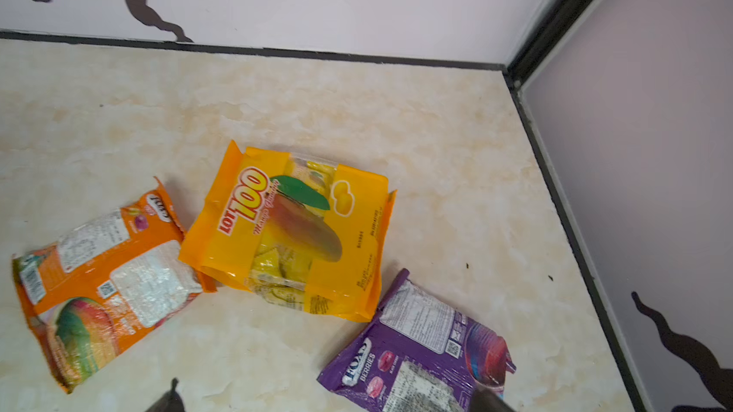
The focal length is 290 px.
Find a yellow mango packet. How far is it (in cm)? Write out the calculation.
Location: (286, 236)
Edges: (272, 302), (309, 157)
Span in the image = √((309 - 272)² + (302 - 157)²) = 150 px
Physical span ≈ 14.0 cm
Depth = focal length × physical span / span in the image = 290 × 14.0 / 150 = 27.1 cm
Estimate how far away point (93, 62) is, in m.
0.389
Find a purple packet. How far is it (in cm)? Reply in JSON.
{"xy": [413, 366], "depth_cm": 25.8}
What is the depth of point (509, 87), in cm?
48.2
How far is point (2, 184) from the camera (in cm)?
31.3
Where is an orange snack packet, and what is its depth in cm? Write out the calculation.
Location: (102, 286)
Edges: (79, 227), (139, 340)
Span in the image = √((139 - 79)² + (340 - 227)²) = 128 px
Physical span ≈ 11.8 cm
Depth = focal length × physical span / span in the image = 290 × 11.8 / 128 = 26.7 cm
